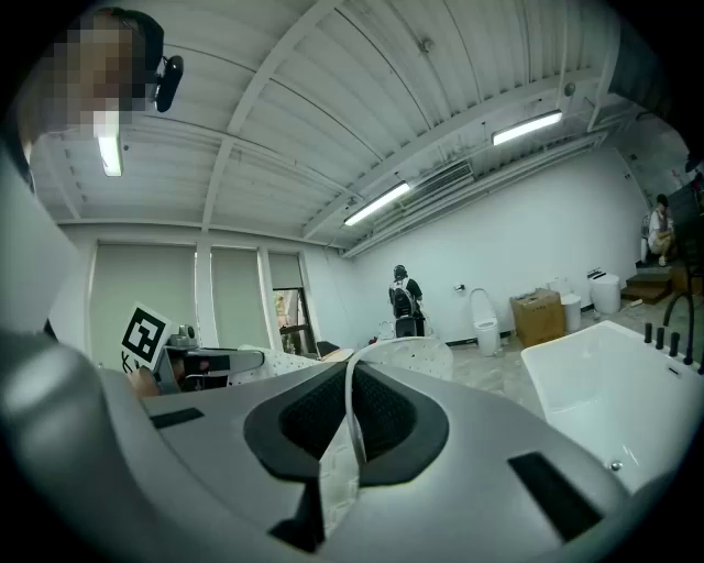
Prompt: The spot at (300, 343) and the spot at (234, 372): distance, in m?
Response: 3.17 m

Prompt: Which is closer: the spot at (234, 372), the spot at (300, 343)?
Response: the spot at (234, 372)

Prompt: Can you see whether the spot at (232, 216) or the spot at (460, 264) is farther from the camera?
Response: the spot at (460, 264)

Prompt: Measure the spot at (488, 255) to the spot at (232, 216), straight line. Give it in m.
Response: 4.40 m

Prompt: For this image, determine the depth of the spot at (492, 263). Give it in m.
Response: 2.40 m

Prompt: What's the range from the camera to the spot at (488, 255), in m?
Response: 2.44 m

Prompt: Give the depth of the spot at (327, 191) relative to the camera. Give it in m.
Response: 2.40 m

